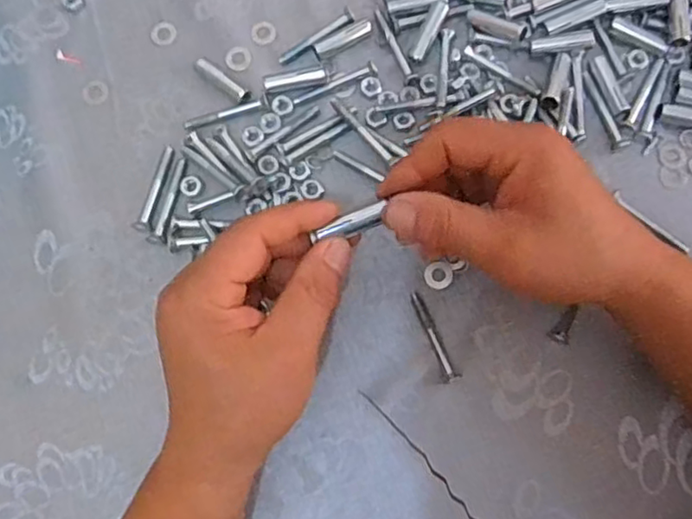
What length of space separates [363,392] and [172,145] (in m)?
0.19

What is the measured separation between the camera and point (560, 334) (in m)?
0.36

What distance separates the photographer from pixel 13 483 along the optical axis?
0.36m

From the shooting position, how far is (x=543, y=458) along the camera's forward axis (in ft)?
1.15

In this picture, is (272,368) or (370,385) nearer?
(272,368)

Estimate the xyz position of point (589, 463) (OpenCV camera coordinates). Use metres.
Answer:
(0.139, 0.117, 0.349)

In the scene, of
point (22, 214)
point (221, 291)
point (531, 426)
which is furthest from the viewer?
point (22, 214)

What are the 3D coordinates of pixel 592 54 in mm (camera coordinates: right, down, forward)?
(156, -130, 381)

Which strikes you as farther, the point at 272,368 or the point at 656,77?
the point at 656,77

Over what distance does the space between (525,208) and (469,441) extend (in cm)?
14.7

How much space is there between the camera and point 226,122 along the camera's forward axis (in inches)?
15.36

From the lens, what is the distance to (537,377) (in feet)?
1.17

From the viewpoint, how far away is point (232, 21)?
40.7cm

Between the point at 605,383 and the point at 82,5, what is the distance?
0.41m

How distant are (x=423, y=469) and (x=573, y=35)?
0.28m

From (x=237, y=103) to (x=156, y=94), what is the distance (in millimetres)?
55

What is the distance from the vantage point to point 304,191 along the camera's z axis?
38.1cm

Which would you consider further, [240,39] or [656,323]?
[240,39]

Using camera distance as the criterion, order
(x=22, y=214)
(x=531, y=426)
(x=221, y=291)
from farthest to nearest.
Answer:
(x=22, y=214) > (x=531, y=426) > (x=221, y=291)

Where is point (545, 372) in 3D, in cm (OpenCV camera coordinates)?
(11.7, 6.6, 35.7)

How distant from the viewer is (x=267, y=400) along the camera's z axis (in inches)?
10.97

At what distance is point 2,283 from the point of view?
0.39 metres

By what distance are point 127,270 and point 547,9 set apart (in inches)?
12.19
